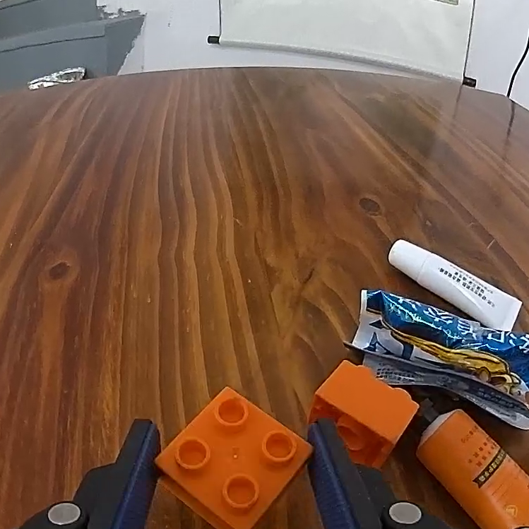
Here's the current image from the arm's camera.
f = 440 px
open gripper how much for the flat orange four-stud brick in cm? 3.0
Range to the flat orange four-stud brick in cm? 10.6
